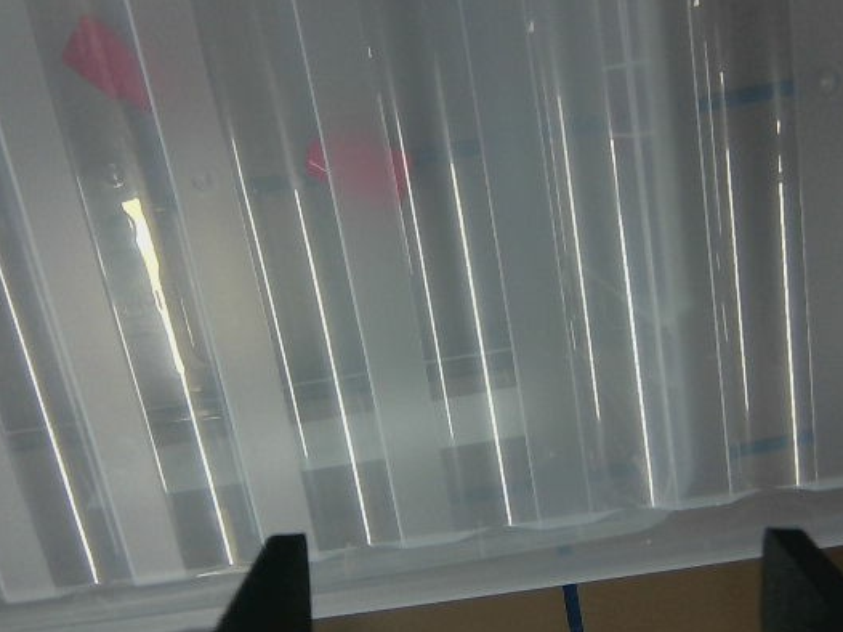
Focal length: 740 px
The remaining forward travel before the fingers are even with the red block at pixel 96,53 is 14 centimetres.
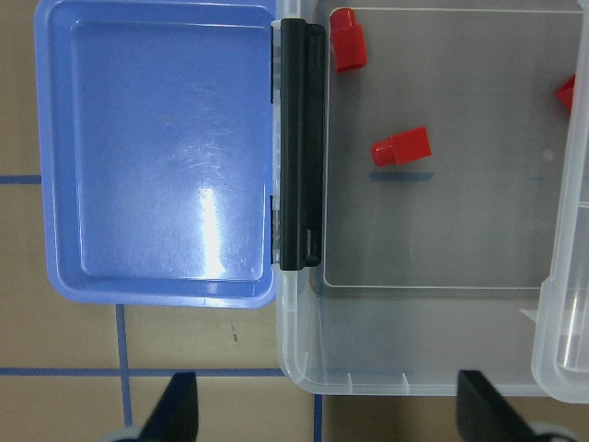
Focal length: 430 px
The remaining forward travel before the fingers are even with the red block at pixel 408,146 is 29 centimetres.
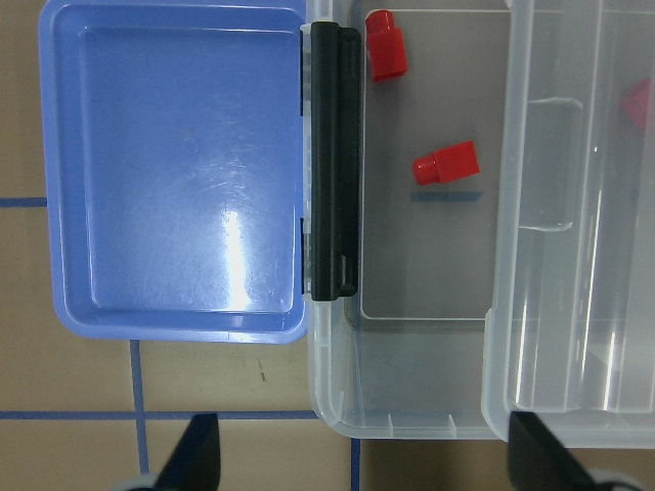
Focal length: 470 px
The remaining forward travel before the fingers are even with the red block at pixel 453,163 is 29 centimetres.
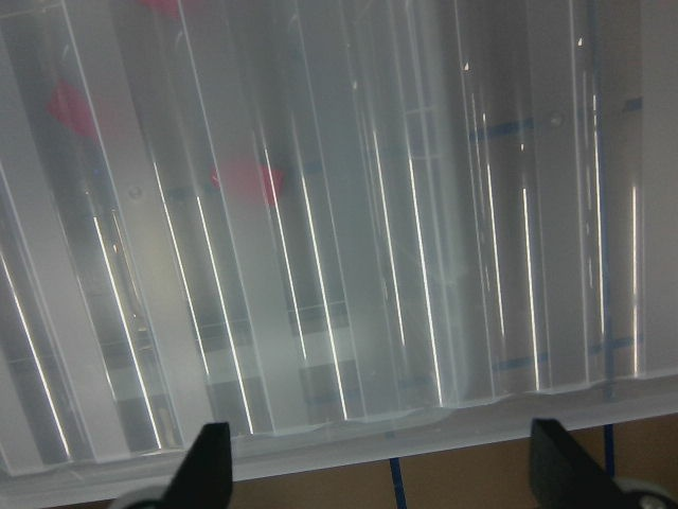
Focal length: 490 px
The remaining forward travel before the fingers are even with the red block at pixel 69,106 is 13 centimetres.
